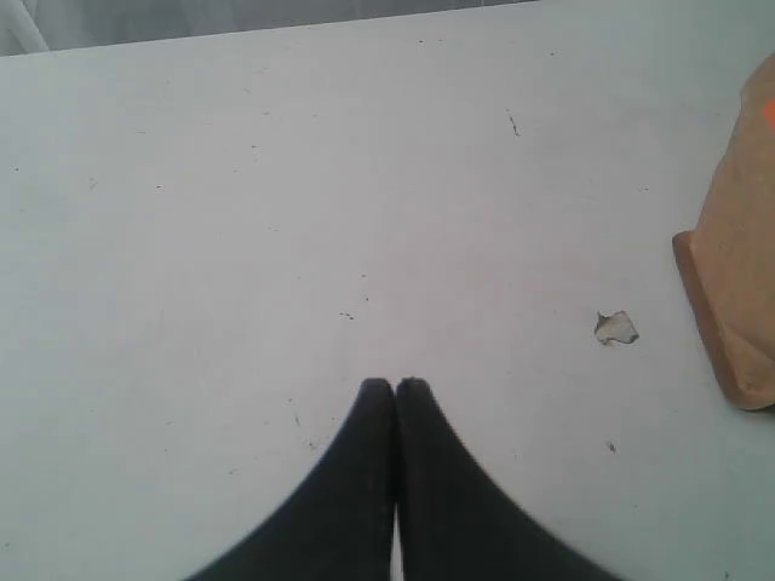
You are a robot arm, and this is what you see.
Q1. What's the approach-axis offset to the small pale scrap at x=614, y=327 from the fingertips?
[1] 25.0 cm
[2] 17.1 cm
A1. 2

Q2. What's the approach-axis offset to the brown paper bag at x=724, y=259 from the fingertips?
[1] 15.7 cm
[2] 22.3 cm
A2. 1

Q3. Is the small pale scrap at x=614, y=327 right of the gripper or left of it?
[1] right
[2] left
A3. 1

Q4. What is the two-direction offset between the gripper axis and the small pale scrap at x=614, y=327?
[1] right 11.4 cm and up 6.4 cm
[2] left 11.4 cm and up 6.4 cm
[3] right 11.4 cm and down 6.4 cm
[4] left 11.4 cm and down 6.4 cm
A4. 3

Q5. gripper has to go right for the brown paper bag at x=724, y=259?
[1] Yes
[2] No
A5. 1

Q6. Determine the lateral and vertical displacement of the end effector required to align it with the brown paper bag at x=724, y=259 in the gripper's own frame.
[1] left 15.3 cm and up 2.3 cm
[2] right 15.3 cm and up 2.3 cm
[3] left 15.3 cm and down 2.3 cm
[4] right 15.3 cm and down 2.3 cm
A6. 4

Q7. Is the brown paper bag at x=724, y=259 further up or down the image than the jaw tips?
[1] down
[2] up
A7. 2

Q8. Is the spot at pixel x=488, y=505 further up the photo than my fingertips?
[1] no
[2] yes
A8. 1

